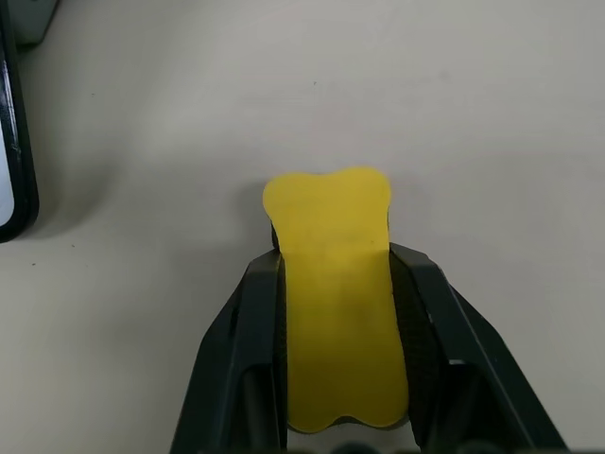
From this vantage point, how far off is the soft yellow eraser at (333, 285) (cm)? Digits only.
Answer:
8.8
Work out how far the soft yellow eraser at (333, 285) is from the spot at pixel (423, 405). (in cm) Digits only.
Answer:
3.1
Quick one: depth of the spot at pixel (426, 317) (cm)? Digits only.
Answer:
6.7
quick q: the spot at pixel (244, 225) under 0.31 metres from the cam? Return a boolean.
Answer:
true
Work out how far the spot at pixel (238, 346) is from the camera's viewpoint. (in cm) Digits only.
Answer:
6.3
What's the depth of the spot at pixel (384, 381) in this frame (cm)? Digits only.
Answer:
7.8
